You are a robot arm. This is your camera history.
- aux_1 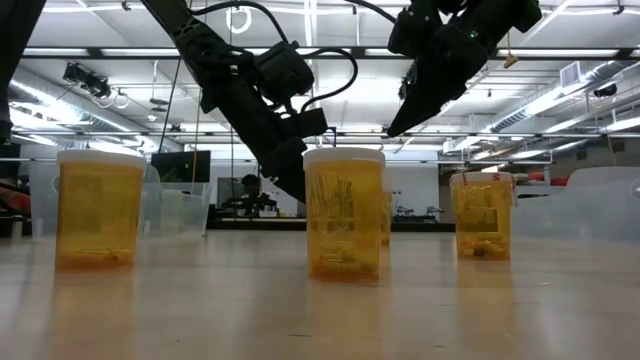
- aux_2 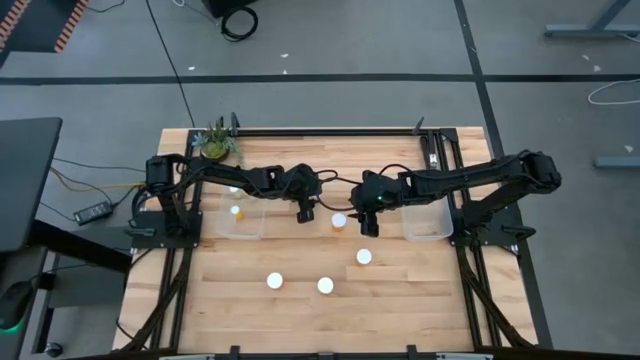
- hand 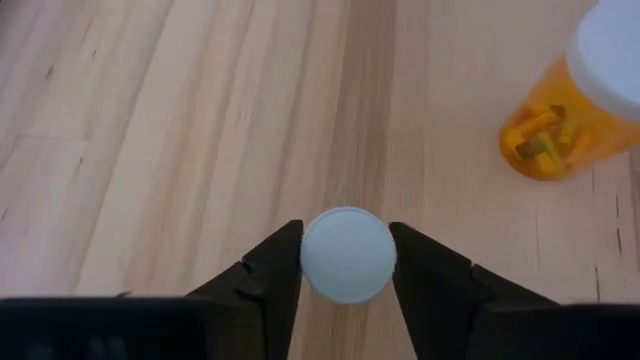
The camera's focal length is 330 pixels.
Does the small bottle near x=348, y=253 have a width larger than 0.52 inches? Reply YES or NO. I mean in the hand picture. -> YES
